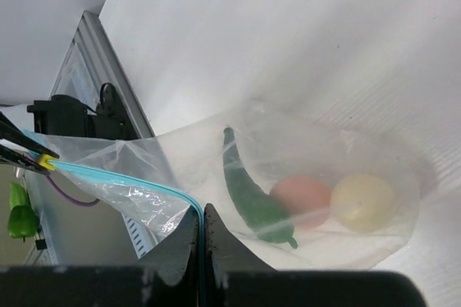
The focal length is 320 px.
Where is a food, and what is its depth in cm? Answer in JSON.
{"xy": [362, 199], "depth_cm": 28.5}
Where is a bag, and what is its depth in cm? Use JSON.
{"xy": [340, 207], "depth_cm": 30.1}
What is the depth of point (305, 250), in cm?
33.6
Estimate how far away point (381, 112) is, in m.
0.27
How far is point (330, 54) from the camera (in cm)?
30.5
